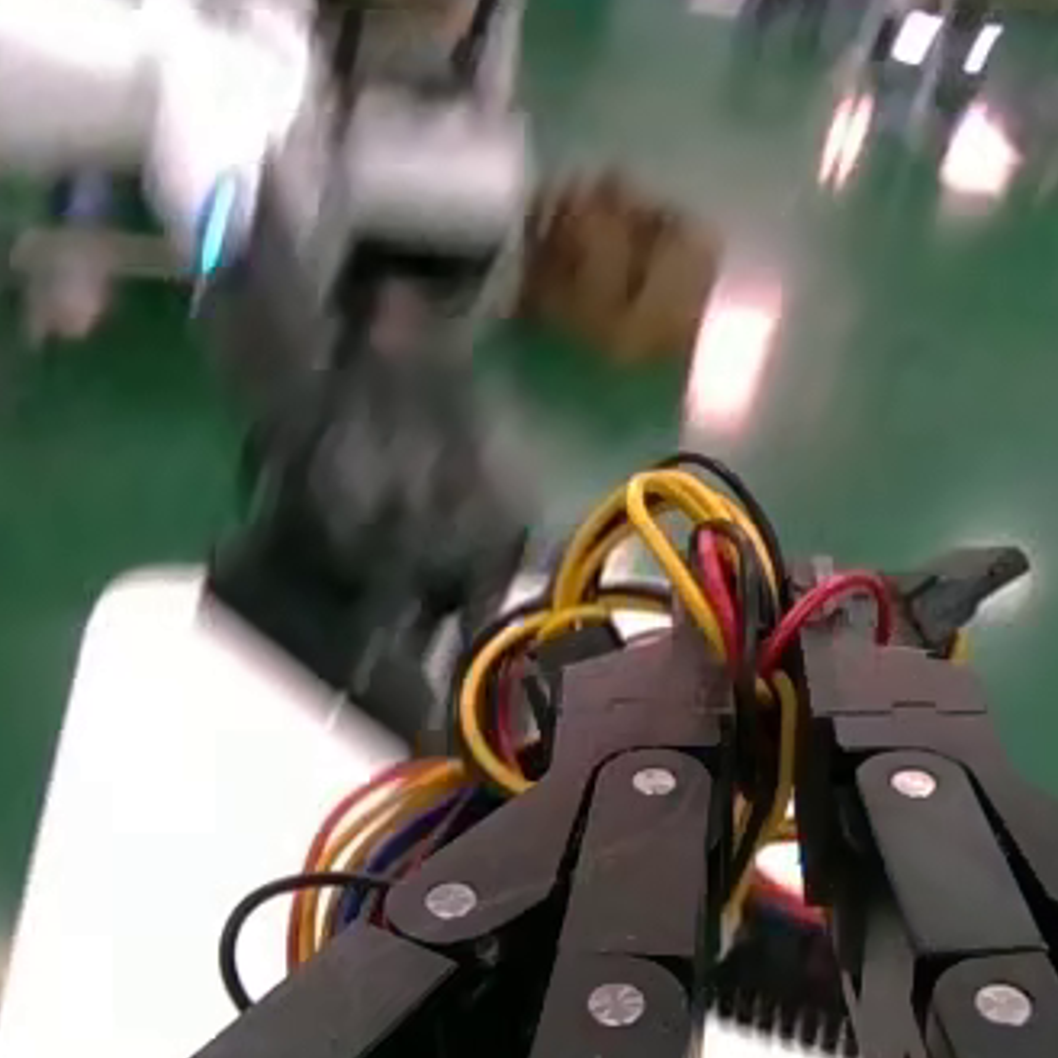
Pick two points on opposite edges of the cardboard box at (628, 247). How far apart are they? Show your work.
Actual span ≈ 36.7 cm
Endpoints: (586, 343), (651, 196)
Span in pixels = √((651 - 586)² + (343 - 196)²) = 161 px
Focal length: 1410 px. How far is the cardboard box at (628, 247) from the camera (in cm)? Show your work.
Distance from the camera = focal length × actual span / span in pixels = 1410 × 36.7 / 161 = 321.4 cm
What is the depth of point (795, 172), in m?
4.601
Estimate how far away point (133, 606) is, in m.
1.101
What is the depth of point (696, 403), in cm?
319.0
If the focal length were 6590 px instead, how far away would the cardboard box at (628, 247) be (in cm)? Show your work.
Distance from the camera = focal length × actual span / span in pixels = 6590 × 36.7 / 161 = 1502.2 cm
